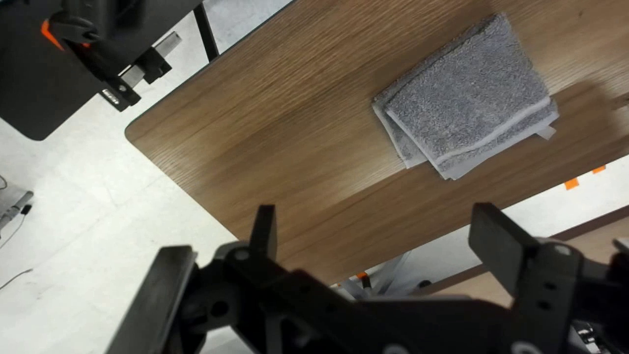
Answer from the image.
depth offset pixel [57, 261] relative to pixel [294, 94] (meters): 1.31
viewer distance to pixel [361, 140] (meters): 0.53
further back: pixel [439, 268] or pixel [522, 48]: pixel [439, 268]
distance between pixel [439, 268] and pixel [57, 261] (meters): 1.91
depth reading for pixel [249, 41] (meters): 0.44
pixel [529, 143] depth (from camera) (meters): 0.54
